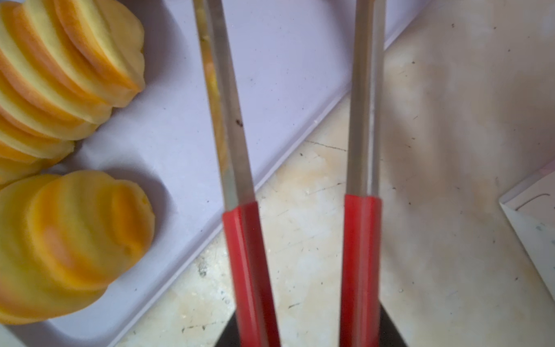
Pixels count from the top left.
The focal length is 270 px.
### How much further away from here is the spot at <190, 308> than the spot at <468, 208>? No need to be exact.
The distance from the camera to the spot at <190, 308> exceeds that to the spot at <468, 208> by 0.03 m.

### I need to know: is the spot at <215, 306> over 0.1 m from the camera?
yep

### how far away is the spot at <11, 28> from the camera in this shot
No need to be exact.
From the viewpoint of this photo, the spot at <11, 28> is 0.13 m away.

### What is the distance between the camera and the spot at <420, 315>? No need to be exact.
The spot at <420, 315> is at a depth of 0.17 m.

